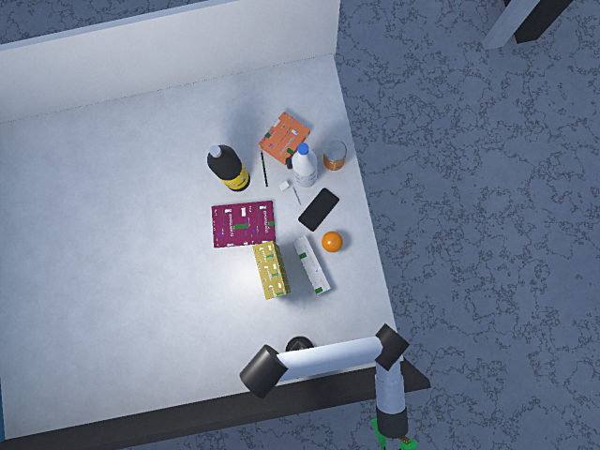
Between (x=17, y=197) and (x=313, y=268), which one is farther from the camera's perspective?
(x=17, y=197)

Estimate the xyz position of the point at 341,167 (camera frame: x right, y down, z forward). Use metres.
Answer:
(0.145, -0.200, 1.327)

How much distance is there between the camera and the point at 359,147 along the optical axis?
2262mm

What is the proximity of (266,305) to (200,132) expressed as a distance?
0.66 meters

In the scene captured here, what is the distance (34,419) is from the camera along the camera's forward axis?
4.139 feet

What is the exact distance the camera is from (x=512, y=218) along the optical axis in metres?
2.17

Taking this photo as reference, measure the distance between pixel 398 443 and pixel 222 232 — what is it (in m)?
1.56

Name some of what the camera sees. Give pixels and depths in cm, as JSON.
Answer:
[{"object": "can", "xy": [335, 155], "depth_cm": 122.9}, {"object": "box", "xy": [271, 269], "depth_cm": 110.0}, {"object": "bottle", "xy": [228, 168], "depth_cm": 109.9}]

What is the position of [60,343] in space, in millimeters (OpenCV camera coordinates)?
(-810, 401, 1292)

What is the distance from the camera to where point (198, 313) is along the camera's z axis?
128.6 centimetres

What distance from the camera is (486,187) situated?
219.6 cm

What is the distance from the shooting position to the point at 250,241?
129.2 centimetres

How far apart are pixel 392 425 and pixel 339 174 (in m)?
0.79

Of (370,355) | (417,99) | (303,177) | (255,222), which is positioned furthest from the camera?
(417,99)

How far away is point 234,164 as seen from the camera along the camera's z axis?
1.11 metres

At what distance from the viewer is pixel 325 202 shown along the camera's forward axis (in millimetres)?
1312

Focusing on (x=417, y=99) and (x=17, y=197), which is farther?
(x=417, y=99)

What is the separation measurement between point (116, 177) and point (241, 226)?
19.38 inches
